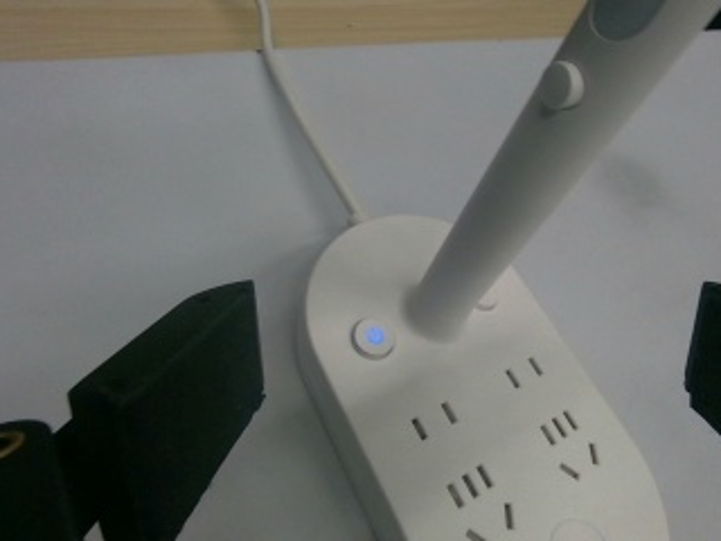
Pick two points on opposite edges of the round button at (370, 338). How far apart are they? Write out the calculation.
Actual span ≈ 1.5 cm
Endpoints: (355, 331), (392, 349)
Apparent span = sqrt((392 - 355)^2 + (349 - 331)^2) = 41 px
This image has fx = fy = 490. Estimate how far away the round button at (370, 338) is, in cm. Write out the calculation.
Depth = focal length * actual span / apparent span = 490 * 1.5 / 41 = 17.9 cm
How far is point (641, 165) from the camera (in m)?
0.359
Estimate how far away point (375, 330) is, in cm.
17.9
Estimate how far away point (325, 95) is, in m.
0.288
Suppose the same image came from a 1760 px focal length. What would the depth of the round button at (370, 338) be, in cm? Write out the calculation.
Depth = focal length * actual span / apparent span = 1760 * 1.5 / 41 = 64.4 cm
